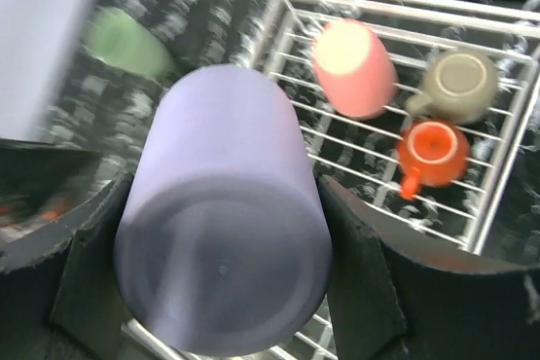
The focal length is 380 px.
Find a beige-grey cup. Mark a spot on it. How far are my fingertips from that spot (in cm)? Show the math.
Where the fingertips would meet: at (227, 183), depth ≈ 14.9 cm
Beige-grey cup: at (458, 90), depth ≈ 33.9 cm
Ahead = object depth - fingertip depth = 33.9 - 14.9 = 19.0 cm
Right of the fingertips ≈ 20.5 cm
Down from the fingertips ≈ -5.8 cm
Straight-line distance = √(ahead² + right² + down²) = √(19.0² + 20.5² + (-5.8)²) = 28.5 cm
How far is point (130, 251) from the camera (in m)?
0.102
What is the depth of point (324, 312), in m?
0.441
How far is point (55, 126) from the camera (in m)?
0.737
